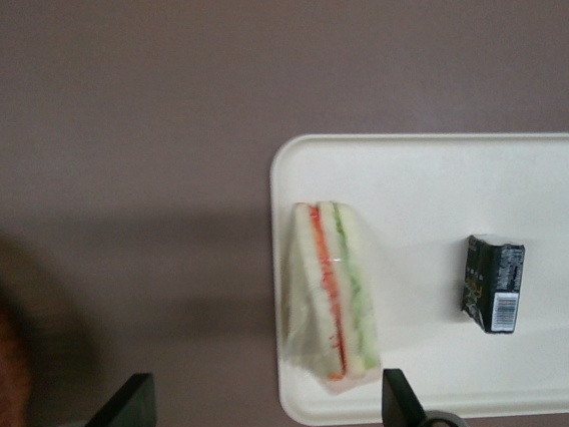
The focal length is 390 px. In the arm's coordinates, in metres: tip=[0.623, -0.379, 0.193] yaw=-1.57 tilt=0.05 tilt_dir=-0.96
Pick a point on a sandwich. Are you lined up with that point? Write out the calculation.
Sandwich: at (331, 291)
Spot straight below the gripper: (299, 284)
Offset right in the image ≈ 0.024 m
Offset up in the image ≈ 0.001 m
Image right, in the arm's axes = (cos(yaw), sin(yaw)) = (cos(-1.57), sin(-1.57)) = (0.001, -1.000)
Image up, in the arm's axes = (-sin(yaw), cos(yaw)) = (1.000, 0.001)
Move = offset right × image right + offset up × image up = 0.024 × (0.001, -1.000) + 0.001 × (1.000, 0.001) = (0.001, -0.024) m
Target = tip + move = (0.623, -0.379) + (0.001, -0.024) = (0.624, -0.403) m
Distance to move = √(0.001² + (-0.024)²) = 0.024 m
Lined up (within 0.02 m)? 0.024 ≥ 0.02, so no
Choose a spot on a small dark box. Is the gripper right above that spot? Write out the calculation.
Small dark box: at (493, 283)
Spot straight below the gripper: (299, 284)
Offset right in the image ≈ 0.151 m
Offset up in the image ≈ 0.003 m
Image right, in the arm's axes = (cos(yaw), sin(yaw)) = (cos(-1.57), sin(-1.57)) = (0.001, -1.000)
Image up, in the arm's axes = (-sin(yaw), cos(yaw)) = (1.000, 0.001)
Move = offset right × image right + offset up × image up = 0.151 × (0.001, -1.000) + 0.003 × (1.000, 0.001) = (0.003, -0.151) m
Target = tip + move = (0.623, -0.379) + (0.003, -0.151) = (0.626, -0.530) m
Distance to move = √(0.003² + (-0.151)²) = 0.151 m
Lined up (within 0.02 m)? 0.151 ≥ 0.02, so no
